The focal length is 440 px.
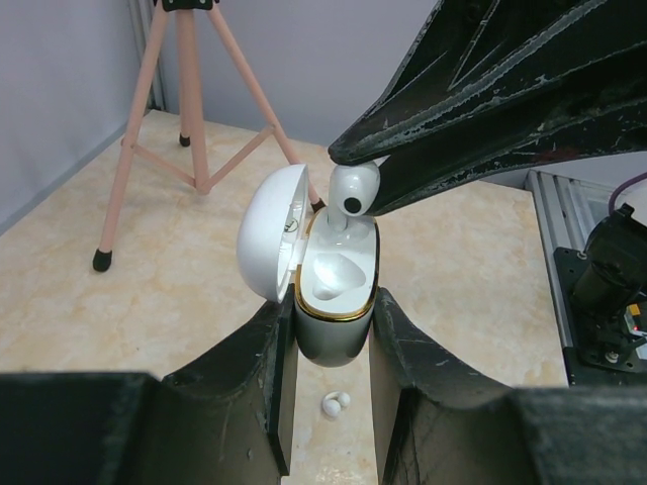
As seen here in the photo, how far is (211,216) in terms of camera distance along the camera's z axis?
24.45 inches

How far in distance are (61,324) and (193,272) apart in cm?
15.1

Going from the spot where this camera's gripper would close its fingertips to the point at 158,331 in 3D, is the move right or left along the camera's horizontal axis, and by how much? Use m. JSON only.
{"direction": "left", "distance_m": 0.182}

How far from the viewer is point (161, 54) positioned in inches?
32.05

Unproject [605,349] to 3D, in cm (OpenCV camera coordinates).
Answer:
(33.0, 12.5, 50.1)

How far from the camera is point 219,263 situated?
0.557 m

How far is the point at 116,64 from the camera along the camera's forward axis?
0.755m

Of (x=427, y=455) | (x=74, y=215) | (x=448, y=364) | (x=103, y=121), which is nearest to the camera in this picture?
(x=427, y=455)

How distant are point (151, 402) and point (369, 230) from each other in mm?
104

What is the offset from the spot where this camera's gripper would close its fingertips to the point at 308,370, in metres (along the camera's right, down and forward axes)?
(-0.018, 0.115, 0.310)

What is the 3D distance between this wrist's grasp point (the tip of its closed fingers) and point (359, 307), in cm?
3.6

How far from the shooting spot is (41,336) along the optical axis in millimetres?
458

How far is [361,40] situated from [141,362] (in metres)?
0.578

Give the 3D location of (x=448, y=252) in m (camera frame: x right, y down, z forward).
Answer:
(0.176, 0.013, 0.614)

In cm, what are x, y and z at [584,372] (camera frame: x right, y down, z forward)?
(29.6, 14.7, 48.5)

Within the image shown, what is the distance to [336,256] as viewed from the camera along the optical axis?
0.126 m

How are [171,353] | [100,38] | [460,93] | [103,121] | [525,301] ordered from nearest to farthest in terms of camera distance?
[460,93], [171,353], [525,301], [100,38], [103,121]

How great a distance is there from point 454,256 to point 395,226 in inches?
3.72

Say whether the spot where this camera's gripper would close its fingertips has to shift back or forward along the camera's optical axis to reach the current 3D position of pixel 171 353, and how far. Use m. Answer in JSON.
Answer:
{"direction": "forward", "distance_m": 0.310}

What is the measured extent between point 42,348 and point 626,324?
2.179 feet

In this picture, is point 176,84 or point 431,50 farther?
point 176,84

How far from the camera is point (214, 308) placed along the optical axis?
1.656ft

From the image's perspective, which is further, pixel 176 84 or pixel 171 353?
pixel 176 84

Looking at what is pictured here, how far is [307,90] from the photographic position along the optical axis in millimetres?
786

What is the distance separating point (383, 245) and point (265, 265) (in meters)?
0.513

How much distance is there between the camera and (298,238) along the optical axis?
0.428 feet

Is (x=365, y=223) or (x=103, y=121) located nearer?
(x=365, y=223)
